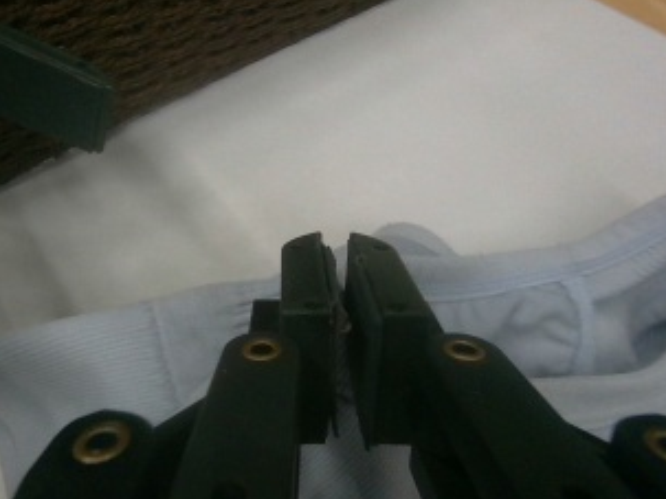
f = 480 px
How far from the camera would you say the point at [539, 84] is?
[1] 52 centimeters
[2] 30 centimeters

2

How far from the camera would you say the point at [95, 187] is?
[1] 23 centimeters
[2] 15 centimeters

1

How far from the camera would you say the point at [376, 187] is?
[1] 48 centimeters
[2] 13 centimeters
[3] 25 centimeters

3

How far from the camera would you say the point at [128, 308] is?
[1] 19 centimeters
[2] 11 centimeters

2

How far from the camera would you say the point at [126, 69] is?
[1] 23 centimeters
[2] 49 centimeters

1

How far from the camera would you say the point at [629, 293] is?
[1] 17 centimeters
[2] 48 centimeters
[3] 29 centimeters

1

